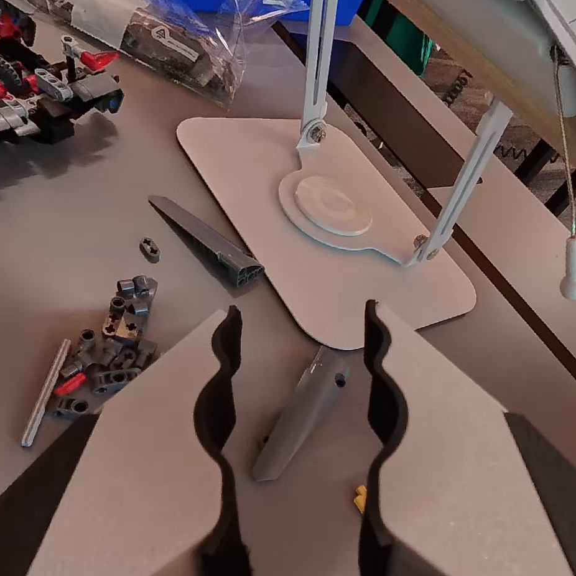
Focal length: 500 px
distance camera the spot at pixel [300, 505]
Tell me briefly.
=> 8.9 inches, roughly.
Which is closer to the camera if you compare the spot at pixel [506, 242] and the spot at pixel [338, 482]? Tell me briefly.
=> Going with the spot at pixel [338, 482].
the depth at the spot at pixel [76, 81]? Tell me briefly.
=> 13.2 inches from the camera.
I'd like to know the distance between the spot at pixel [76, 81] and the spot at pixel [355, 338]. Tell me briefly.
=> The distance is about 9.3 inches.
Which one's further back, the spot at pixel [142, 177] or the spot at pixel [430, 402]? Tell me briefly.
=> The spot at pixel [142, 177] is further away.
